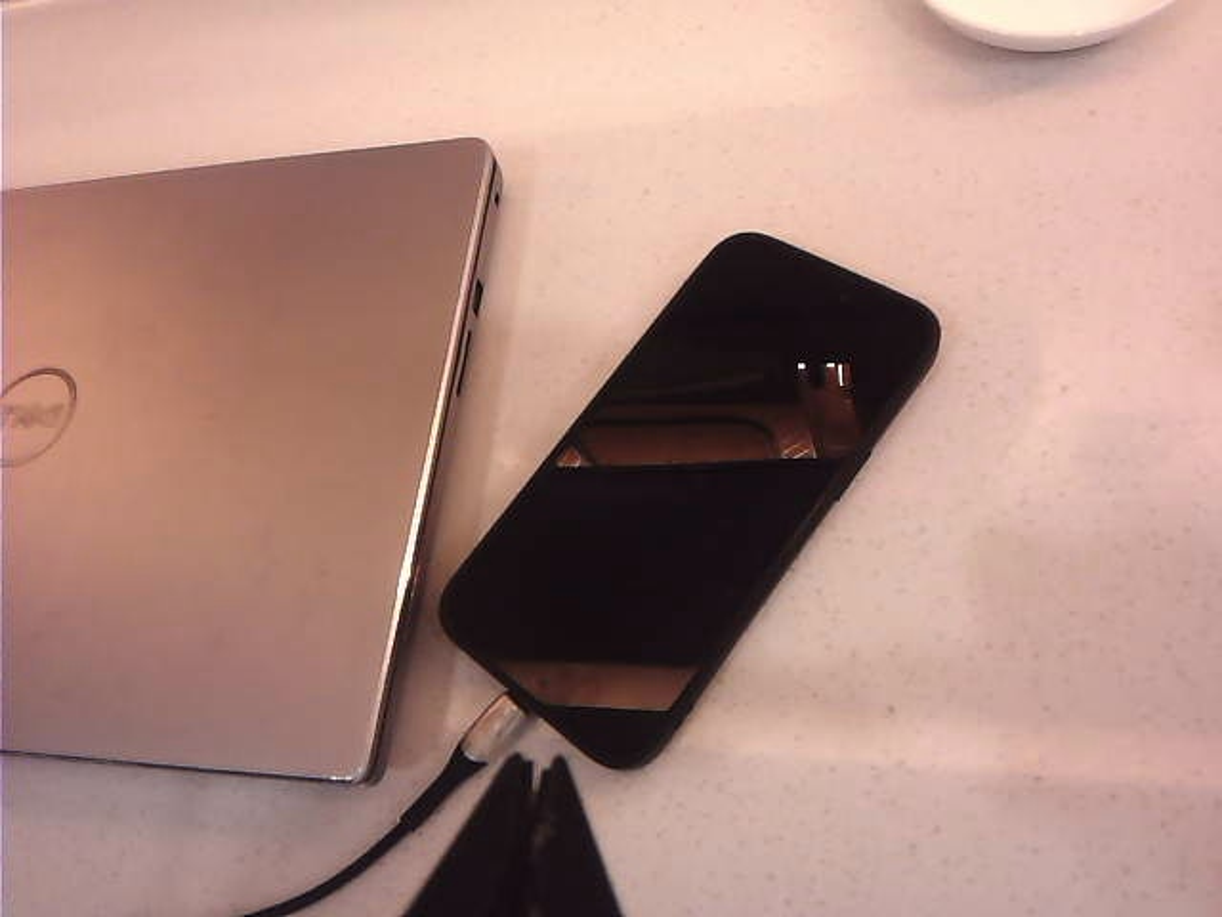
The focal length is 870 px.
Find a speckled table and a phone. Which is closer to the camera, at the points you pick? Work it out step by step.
Speckled table: pixel (1032, 631), depth ≈ 22.8 cm
Phone: pixel (697, 497), depth ≈ 25.5 cm
Comparison: 22.8 < 25.5
Answer: speckled table
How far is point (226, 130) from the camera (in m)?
0.395
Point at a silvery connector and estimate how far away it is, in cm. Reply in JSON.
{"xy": [493, 726], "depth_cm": 24.4}
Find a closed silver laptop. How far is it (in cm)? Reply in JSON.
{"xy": [210, 438], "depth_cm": 29.0}
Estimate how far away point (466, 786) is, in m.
0.242
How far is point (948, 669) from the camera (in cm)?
22.8
